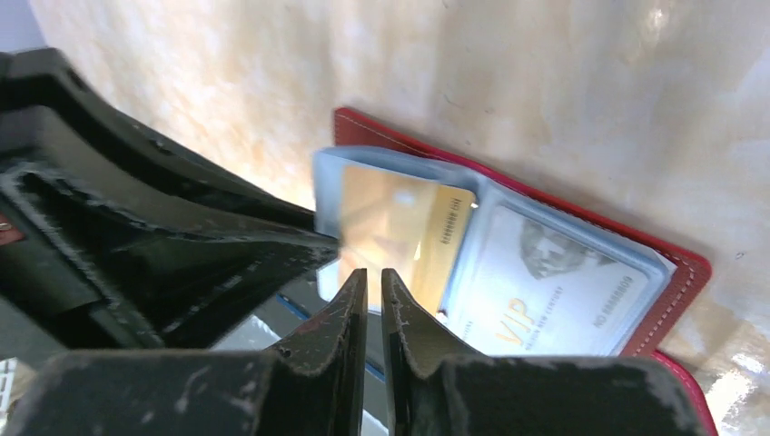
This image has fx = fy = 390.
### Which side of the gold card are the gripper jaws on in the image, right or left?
left

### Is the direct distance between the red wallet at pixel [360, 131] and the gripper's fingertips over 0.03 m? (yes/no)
yes

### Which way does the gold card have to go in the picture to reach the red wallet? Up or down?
up

